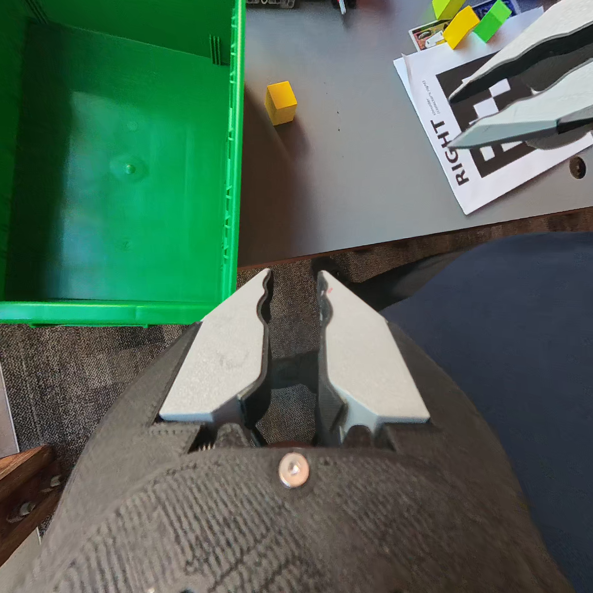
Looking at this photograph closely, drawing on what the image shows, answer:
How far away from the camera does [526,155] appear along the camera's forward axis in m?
0.361

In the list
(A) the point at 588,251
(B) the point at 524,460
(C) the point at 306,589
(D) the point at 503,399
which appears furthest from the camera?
(A) the point at 588,251

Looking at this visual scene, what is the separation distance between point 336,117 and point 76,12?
0.264 m

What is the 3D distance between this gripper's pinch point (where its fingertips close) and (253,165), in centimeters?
18.6

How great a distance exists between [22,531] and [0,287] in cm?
88.3

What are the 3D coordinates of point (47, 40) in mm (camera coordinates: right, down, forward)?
(-234, -241, 234)

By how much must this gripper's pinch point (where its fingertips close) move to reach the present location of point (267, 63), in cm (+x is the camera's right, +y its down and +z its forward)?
(-3.3, -25.0, 13.1)

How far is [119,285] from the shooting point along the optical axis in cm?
23.9

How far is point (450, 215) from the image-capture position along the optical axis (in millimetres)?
331

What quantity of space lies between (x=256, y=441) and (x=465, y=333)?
783mm

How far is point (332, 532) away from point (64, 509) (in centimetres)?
5.1

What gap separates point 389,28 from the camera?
31.9 cm

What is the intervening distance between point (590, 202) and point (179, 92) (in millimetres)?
600

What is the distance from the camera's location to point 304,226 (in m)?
0.287

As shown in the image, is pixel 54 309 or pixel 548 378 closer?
pixel 548 378

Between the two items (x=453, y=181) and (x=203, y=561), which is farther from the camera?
(x=453, y=181)

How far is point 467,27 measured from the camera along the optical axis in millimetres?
318

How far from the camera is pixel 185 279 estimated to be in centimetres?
25.2

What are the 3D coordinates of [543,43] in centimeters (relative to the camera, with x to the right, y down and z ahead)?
(15.6, -16.0, 15.7)

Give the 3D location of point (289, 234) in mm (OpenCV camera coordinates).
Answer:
(-8, -70, 283)

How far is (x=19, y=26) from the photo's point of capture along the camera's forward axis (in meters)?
0.225

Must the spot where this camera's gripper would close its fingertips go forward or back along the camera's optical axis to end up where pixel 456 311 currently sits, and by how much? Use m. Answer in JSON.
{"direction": "forward", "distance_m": 0.073}

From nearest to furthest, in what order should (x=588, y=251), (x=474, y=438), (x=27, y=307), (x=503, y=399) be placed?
1. (x=474, y=438)
2. (x=503, y=399)
3. (x=27, y=307)
4. (x=588, y=251)

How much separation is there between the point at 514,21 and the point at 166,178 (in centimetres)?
54.3

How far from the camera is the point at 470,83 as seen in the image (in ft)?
0.614

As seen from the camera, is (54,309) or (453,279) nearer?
(54,309)

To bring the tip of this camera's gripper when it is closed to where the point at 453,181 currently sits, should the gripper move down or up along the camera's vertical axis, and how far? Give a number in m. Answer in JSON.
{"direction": "up", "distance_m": 0.139}
